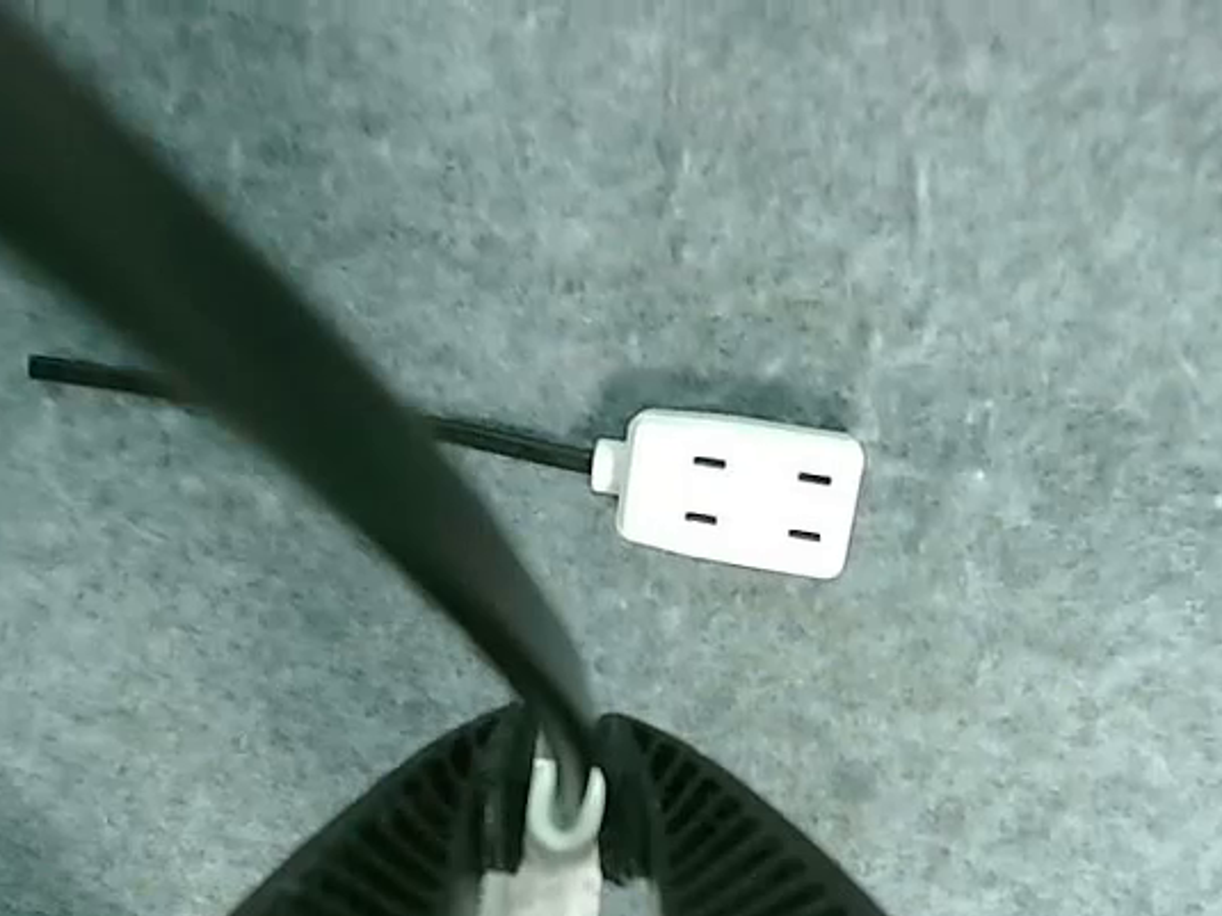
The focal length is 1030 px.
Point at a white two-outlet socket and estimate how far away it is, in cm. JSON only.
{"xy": [738, 489], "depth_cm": 21.2}
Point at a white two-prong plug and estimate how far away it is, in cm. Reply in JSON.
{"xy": [544, 878], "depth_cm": 11.9}
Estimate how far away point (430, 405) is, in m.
0.228
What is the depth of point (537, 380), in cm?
22.5
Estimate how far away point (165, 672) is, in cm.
24.8
